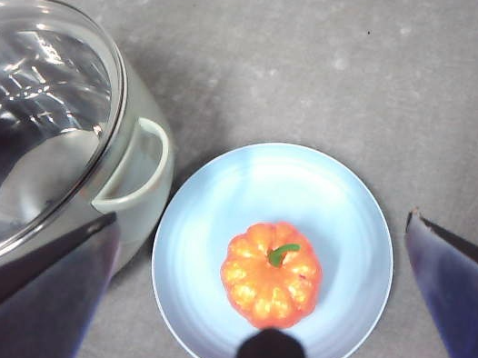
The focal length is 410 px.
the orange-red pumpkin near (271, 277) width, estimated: 71 mm
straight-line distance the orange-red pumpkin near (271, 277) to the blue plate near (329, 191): 112 mm
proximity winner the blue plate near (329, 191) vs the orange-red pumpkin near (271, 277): the orange-red pumpkin
